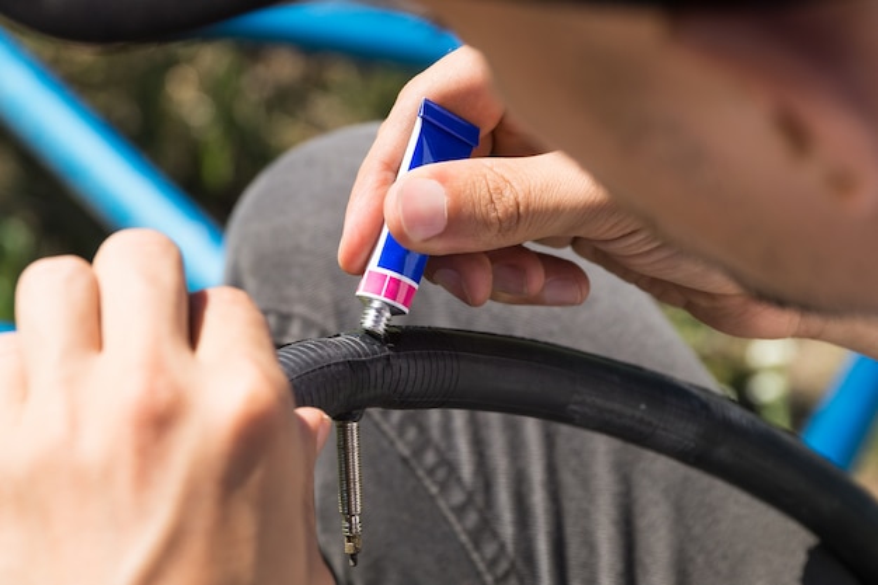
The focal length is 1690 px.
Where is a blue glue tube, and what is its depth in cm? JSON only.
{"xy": [393, 257], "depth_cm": 40.1}
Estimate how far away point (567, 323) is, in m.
0.506
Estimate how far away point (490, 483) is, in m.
0.476
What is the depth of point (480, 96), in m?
0.440
